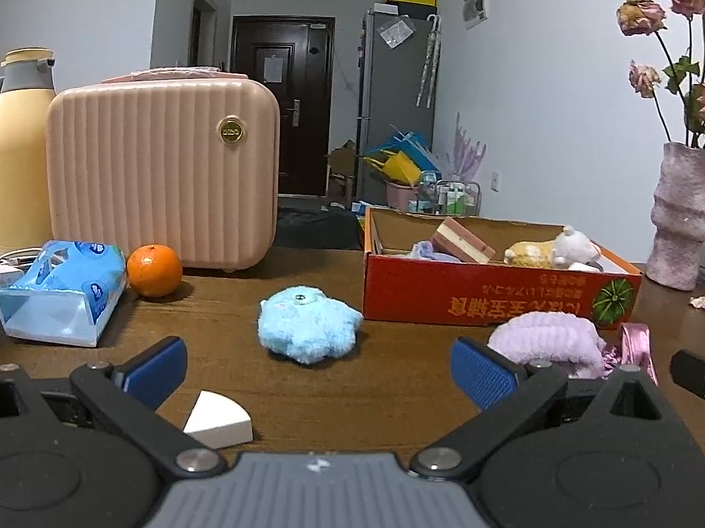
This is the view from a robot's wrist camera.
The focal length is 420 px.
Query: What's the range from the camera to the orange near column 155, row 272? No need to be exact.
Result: Approximately 41 cm
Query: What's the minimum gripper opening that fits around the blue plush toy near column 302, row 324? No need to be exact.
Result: Approximately 9 cm
